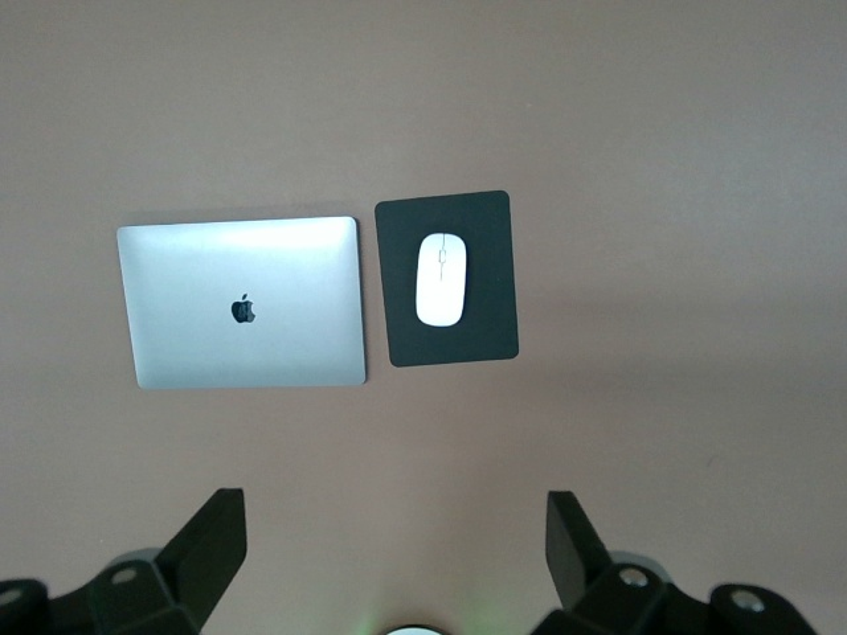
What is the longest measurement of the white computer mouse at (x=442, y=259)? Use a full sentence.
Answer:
Measured along its longest side, the white computer mouse at (x=442, y=259) is about 115mm.
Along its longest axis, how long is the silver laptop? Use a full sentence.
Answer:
The longest side of the silver laptop is approximately 302mm.
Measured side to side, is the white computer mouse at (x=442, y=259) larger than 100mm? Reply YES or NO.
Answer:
NO.
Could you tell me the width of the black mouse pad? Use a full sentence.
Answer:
The real-world width of the black mouse pad is close to 161mm.
